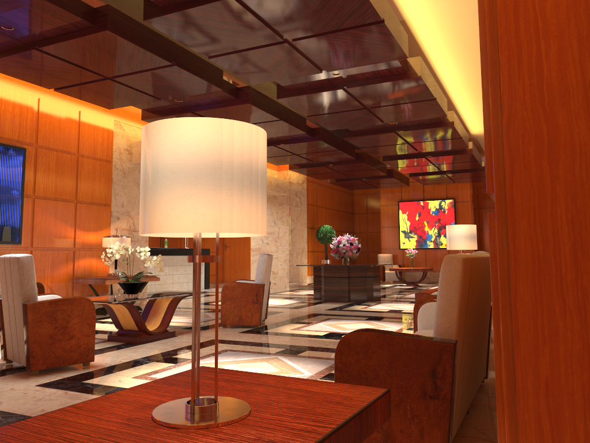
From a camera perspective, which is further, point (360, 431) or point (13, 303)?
point (13, 303)

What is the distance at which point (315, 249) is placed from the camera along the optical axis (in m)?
17.7

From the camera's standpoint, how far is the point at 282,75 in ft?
21.9

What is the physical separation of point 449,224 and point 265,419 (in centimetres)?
1730

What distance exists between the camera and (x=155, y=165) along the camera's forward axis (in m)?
1.25

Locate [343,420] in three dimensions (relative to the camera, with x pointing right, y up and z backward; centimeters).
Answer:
(12, -54, -125)

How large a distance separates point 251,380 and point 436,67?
8.24 meters

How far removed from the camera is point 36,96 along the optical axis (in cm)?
805

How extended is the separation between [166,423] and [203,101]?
24.0 feet

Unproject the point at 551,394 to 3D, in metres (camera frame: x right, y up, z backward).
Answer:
(0.56, -0.42, -1.12)

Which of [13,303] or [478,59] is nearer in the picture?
[13,303]

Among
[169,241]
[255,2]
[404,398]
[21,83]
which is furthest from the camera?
[169,241]

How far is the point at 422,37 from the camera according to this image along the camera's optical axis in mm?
7659

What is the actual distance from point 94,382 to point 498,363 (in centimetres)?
343

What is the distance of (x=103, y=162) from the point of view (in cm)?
920

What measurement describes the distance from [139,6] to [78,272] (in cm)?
450

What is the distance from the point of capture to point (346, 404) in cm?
139

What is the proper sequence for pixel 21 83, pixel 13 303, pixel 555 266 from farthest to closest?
pixel 21 83 → pixel 13 303 → pixel 555 266

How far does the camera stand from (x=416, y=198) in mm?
18329

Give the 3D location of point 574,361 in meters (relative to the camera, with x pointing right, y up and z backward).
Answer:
(0.60, -0.35, -1.10)

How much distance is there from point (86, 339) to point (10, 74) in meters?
4.07

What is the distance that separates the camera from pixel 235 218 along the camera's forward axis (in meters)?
1.24
